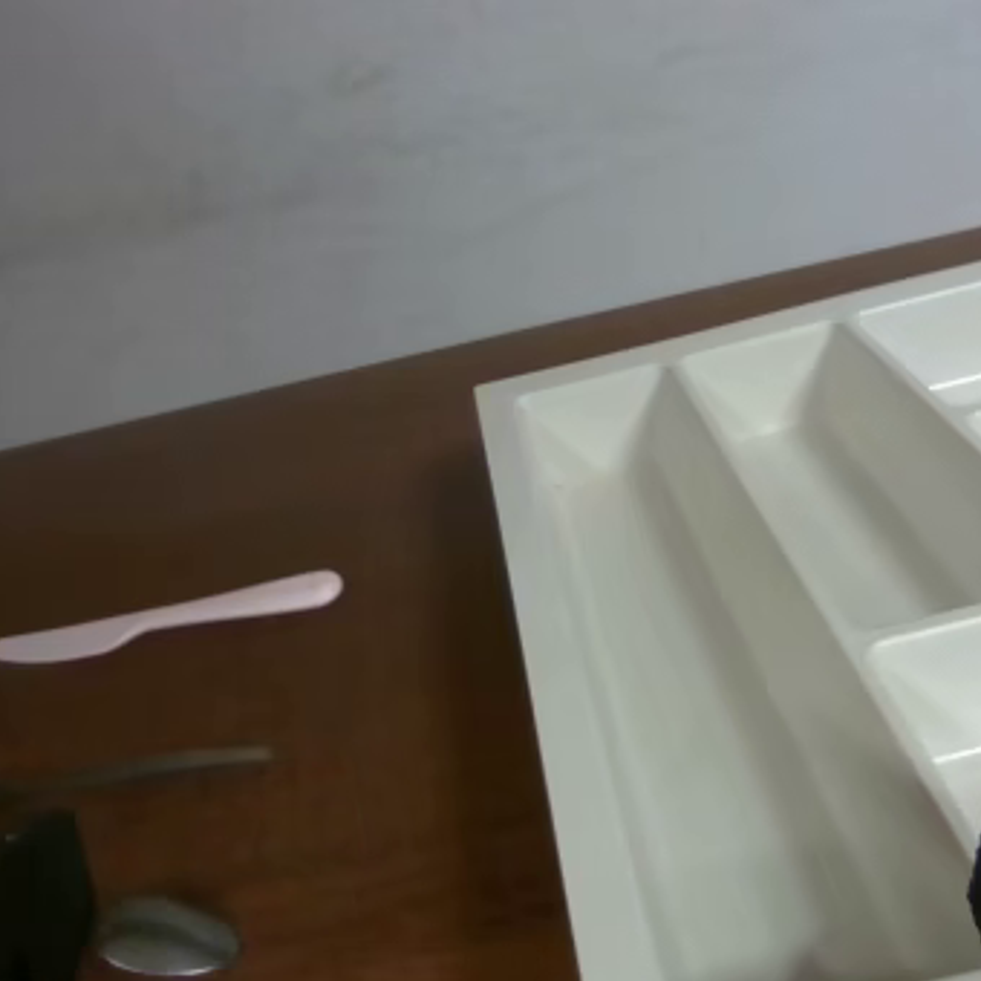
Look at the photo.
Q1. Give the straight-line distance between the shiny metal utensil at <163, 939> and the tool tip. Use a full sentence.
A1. The distance from the fingertips to the shiny metal utensil at <163, 939> is 23.6 cm.

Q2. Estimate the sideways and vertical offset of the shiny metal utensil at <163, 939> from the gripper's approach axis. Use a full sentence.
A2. The alignment correction needed for the shiny metal utensil at <163, 939> in the gripper's frame is 11.3 cm to the left and 16.5 cm down.

